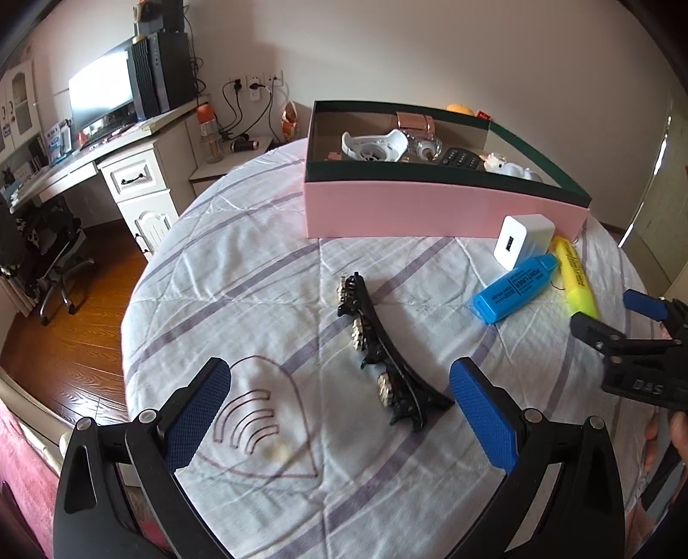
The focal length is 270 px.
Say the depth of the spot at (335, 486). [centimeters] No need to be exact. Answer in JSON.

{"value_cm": 8}

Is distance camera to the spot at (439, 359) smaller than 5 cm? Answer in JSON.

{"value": false}

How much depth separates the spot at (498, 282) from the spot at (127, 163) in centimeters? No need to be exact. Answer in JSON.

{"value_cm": 48}

